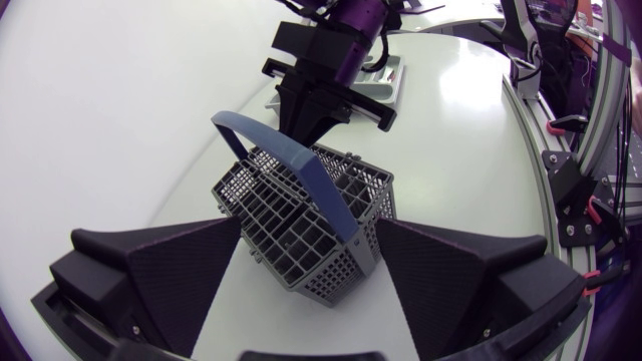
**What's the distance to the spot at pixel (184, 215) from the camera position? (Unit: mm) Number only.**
510

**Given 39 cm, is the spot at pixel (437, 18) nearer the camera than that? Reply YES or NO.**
NO

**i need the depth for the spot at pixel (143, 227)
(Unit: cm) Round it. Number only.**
54

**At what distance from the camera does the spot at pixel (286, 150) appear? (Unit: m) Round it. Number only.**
0.15

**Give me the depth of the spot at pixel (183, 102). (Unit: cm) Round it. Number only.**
65

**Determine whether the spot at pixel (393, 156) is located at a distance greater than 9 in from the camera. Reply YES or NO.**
YES

